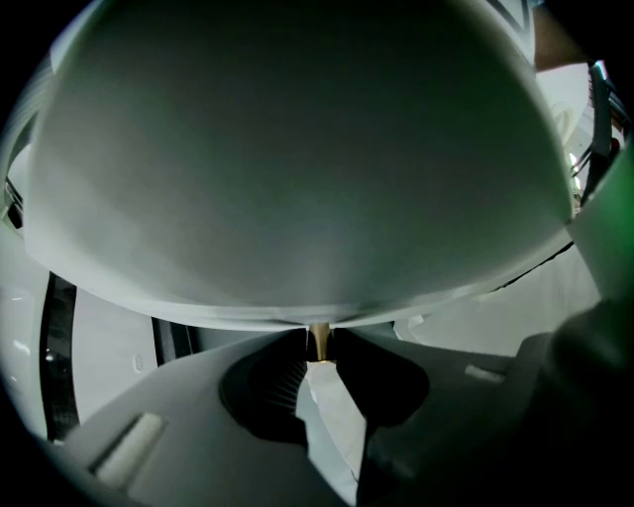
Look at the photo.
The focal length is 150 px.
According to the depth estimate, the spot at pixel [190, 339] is 0.522 meters from the camera.
